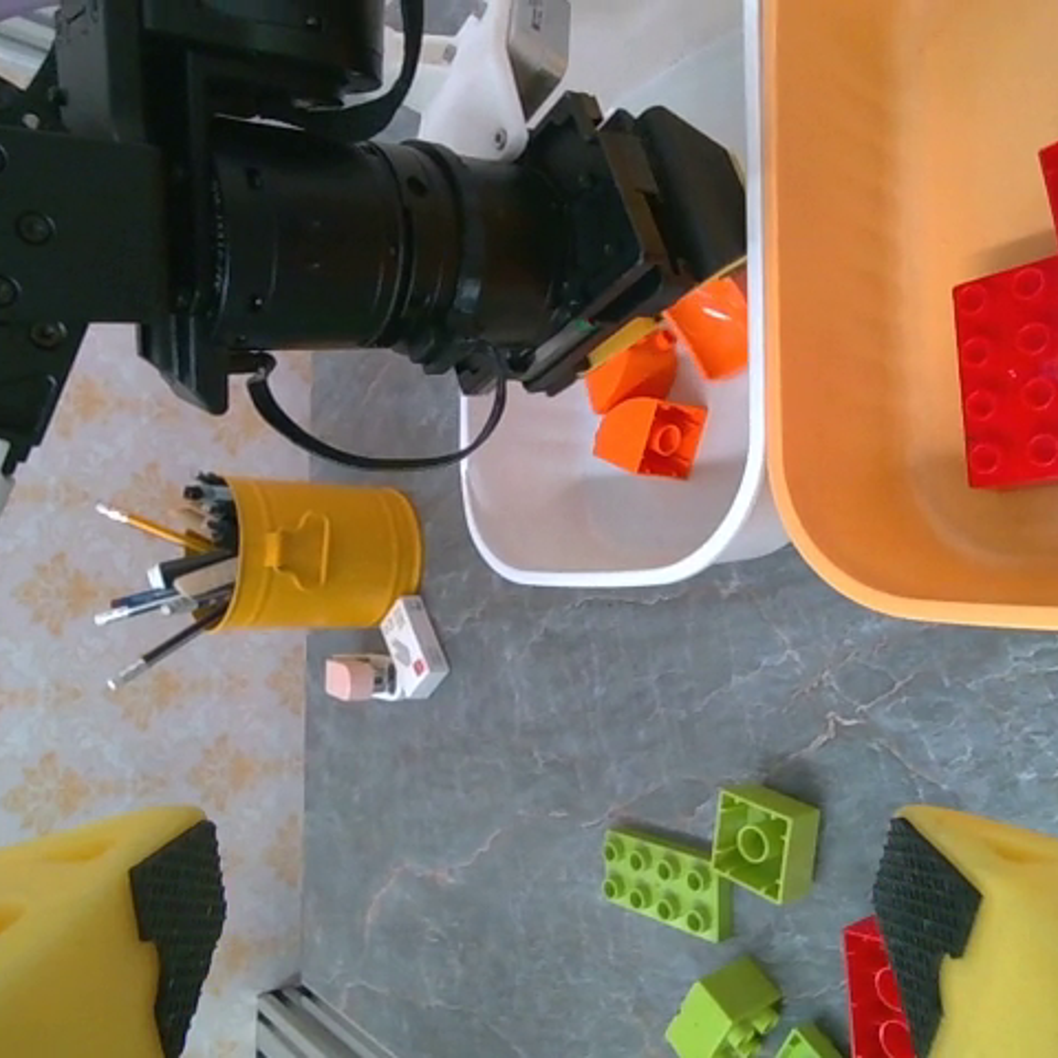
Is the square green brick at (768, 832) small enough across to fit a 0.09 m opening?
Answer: Yes
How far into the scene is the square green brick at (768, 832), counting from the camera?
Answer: 0.310 m
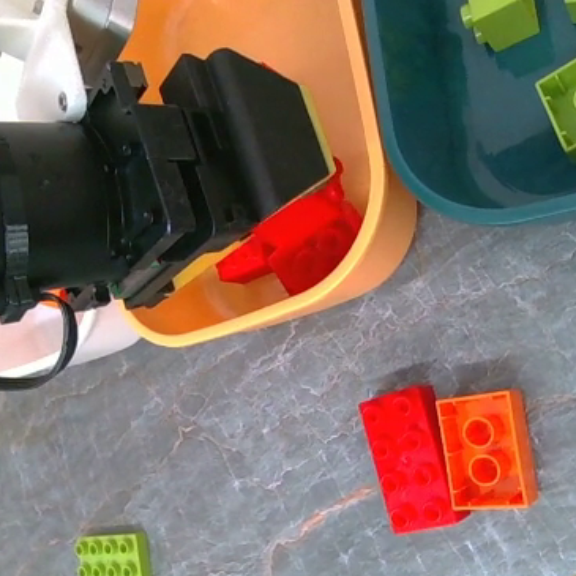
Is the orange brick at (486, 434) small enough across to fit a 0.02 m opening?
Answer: No
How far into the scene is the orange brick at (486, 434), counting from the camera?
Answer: 0.262 m
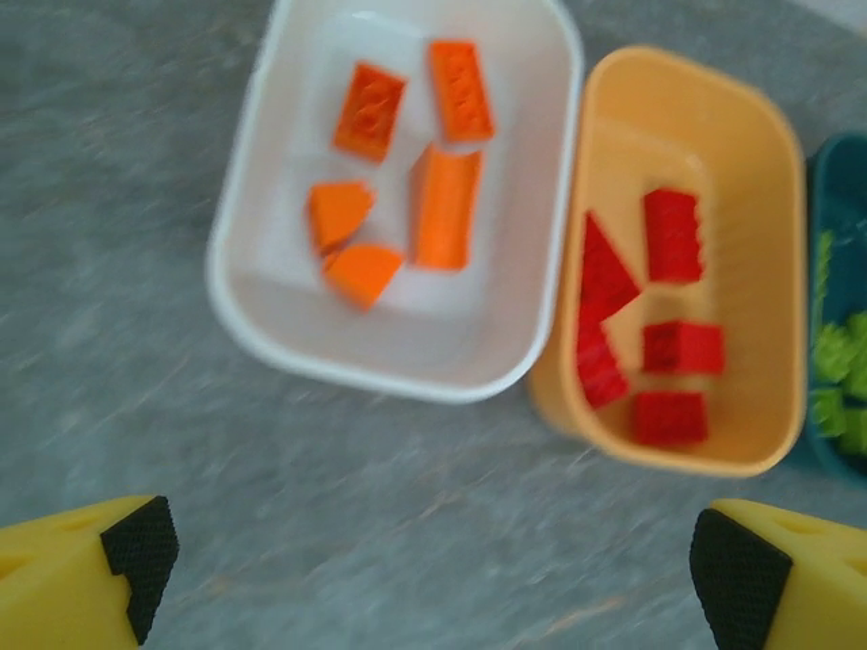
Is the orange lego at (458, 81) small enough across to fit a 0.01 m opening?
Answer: No
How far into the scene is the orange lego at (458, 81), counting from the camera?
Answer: 0.328 m
